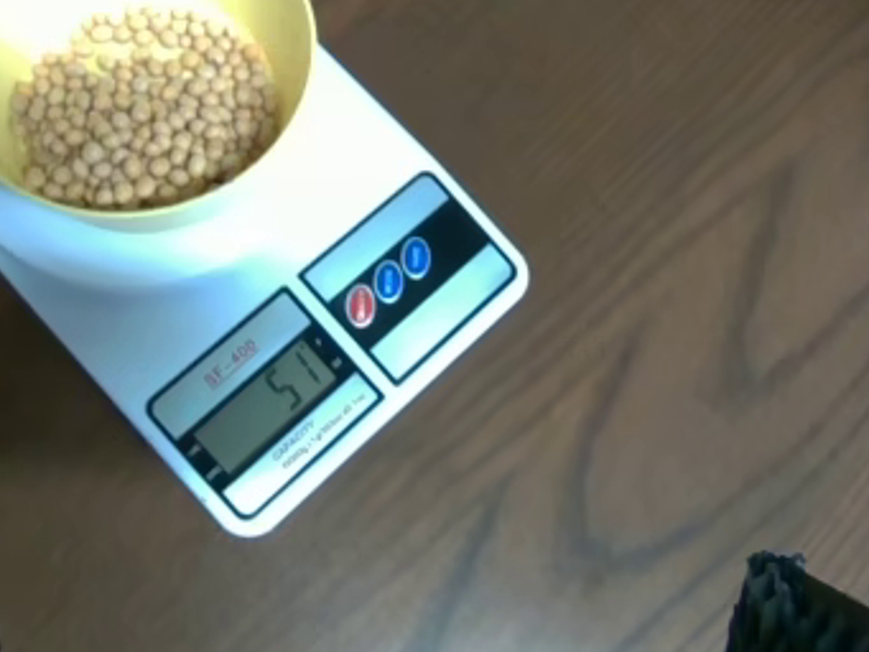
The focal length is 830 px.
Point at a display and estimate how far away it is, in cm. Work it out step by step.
Position in the image: (286, 388)
Edge pixels: (212, 453), (319, 358)
Apparent size = √((319 − 212)² + (453 − 358)²) = 143 px
Actual size ≈ 5.1 cm
Distance = focal length × actual size ÷ apparent size = 830 × 5.1 ÷ 143 = 29.6 cm
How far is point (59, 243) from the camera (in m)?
0.29
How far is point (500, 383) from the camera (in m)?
0.33
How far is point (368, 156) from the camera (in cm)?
32.5
